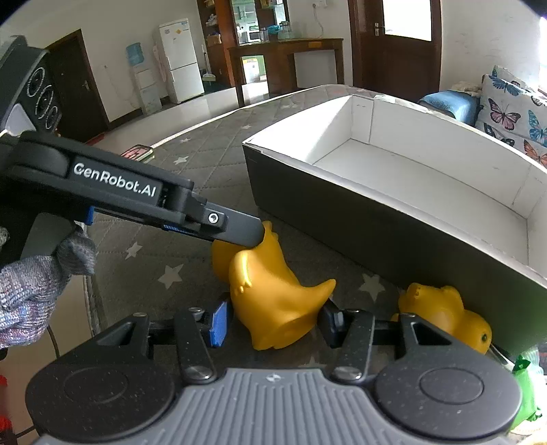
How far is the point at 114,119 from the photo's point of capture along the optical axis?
115.84 inches

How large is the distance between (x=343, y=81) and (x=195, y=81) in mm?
2286

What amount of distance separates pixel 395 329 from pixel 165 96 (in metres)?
4.275

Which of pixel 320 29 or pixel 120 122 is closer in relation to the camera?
pixel 320 29

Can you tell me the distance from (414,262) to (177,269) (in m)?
0.186

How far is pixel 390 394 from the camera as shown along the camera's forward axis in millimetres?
45

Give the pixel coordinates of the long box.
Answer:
[403,192]

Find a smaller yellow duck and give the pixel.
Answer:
[444,313]

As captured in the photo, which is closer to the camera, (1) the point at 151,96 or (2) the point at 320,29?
(2) the point at 320,29

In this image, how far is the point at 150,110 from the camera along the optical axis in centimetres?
318.5

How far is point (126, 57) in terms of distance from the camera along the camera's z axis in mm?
2485

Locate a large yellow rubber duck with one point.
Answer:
(270, 294)

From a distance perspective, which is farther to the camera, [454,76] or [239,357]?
[454,76]

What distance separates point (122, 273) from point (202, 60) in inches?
166.72

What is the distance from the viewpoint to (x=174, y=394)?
46 mm

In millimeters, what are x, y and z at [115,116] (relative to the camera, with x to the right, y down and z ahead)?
(-2334, -1782, 2890)

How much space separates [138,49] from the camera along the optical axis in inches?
98.50

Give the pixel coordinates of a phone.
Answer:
(138, 152)

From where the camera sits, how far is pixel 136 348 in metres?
0.061

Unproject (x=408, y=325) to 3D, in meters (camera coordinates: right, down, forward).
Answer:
(0.046, 0.030, 0.075)

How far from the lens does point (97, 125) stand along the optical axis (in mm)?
2764
